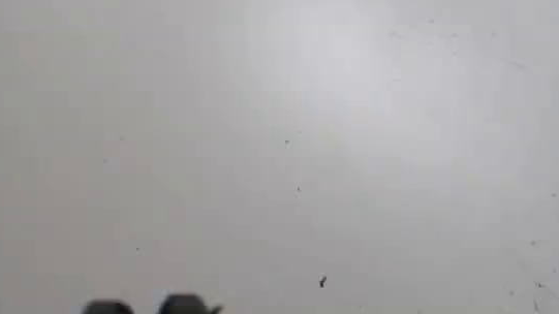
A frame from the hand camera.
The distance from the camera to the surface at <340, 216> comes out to 339 millimeters.
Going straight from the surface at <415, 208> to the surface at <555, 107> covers 68 millimeters.
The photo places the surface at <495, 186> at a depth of 354 millimeters.
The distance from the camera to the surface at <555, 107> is 369 millimeters.
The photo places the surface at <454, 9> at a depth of 376 millimeters.
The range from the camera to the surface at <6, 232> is 314 millimeters.
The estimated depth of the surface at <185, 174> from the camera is 334 millimeters.
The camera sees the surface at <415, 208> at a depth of 346 millimeters.
